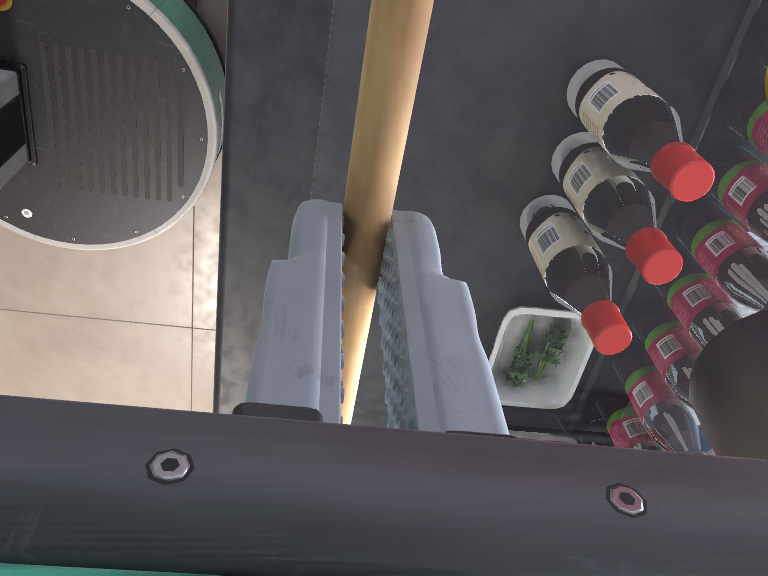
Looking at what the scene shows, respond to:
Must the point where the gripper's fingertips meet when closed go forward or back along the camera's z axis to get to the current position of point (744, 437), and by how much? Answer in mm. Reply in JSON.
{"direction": "forward", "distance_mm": 66}

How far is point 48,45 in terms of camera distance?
1203mm

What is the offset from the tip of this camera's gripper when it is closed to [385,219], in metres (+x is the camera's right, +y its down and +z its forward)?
(0.006, -0.004, -0.012)

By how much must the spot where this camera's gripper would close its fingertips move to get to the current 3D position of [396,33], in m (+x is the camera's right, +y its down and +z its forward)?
(0.008, -0.038, -0.035)

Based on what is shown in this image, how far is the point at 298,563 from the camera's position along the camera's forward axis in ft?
0.207

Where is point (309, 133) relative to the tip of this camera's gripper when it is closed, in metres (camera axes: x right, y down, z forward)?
(-0.069, -0.144, 0.512)

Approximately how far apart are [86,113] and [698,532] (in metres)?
1.385

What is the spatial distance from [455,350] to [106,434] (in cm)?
6.1

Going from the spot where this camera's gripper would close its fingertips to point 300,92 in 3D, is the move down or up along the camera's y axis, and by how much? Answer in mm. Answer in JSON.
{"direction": "up", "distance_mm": 178}

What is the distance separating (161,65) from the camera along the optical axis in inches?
48.53

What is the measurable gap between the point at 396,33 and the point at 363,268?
0.053 m

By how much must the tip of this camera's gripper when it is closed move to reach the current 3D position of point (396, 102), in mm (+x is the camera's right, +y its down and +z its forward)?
(8, -26, -28)

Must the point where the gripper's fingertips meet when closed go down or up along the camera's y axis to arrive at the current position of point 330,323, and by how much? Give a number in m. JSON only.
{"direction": "down", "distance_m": 0.018}

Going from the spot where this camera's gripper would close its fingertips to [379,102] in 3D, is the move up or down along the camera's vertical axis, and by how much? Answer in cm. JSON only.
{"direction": "up", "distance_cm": 2.6}

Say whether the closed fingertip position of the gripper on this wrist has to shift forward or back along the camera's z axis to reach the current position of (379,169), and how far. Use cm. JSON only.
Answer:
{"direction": "back", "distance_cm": 2.0}

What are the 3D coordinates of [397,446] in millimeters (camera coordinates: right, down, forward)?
(2, 18, 77)

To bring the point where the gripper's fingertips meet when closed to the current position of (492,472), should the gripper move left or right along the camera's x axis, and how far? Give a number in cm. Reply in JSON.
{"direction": "right", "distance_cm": 1.8}

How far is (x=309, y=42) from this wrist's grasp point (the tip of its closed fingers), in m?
0.516

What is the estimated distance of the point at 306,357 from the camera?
4.22 inches

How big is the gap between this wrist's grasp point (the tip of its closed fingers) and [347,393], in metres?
0.043
